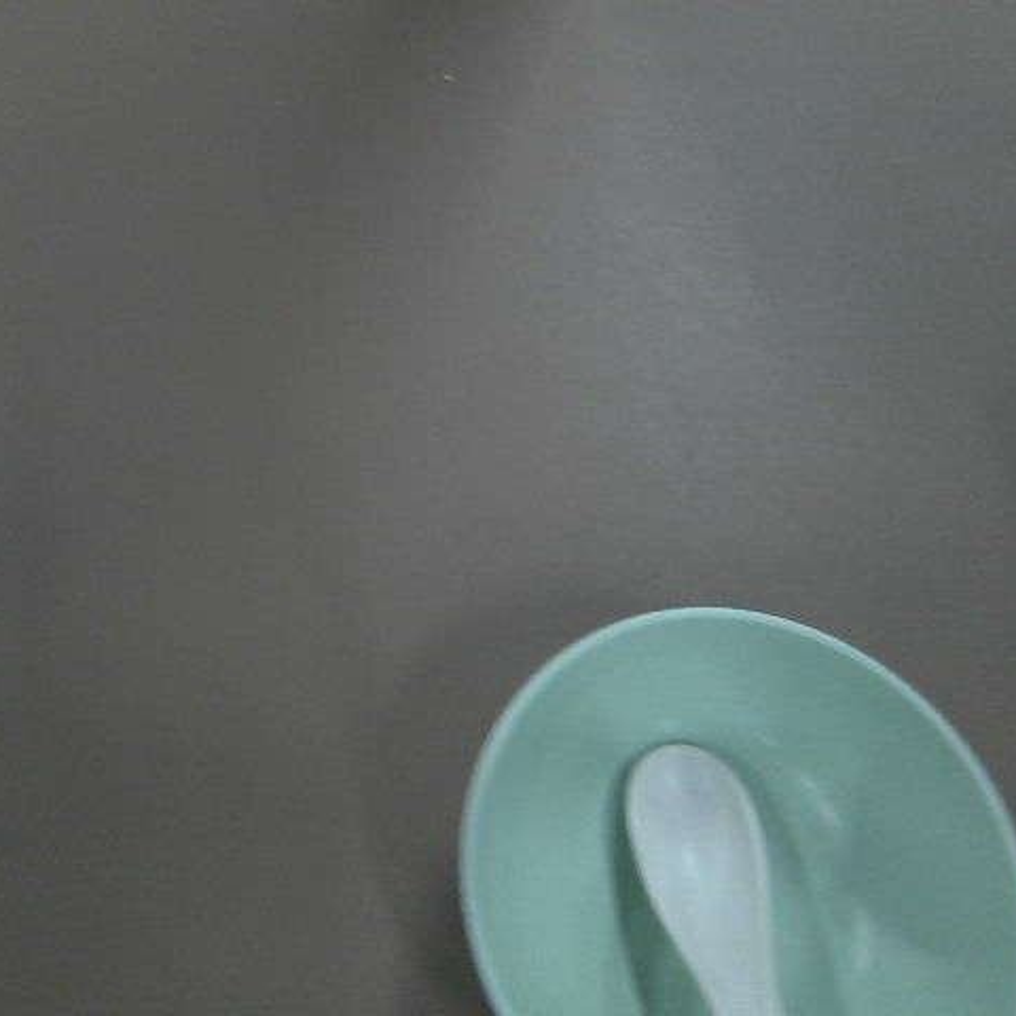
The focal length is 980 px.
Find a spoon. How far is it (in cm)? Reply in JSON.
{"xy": [693, 826], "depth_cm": 28.5}
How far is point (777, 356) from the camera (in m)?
0.358
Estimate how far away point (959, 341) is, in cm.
36.0
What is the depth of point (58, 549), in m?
0.333
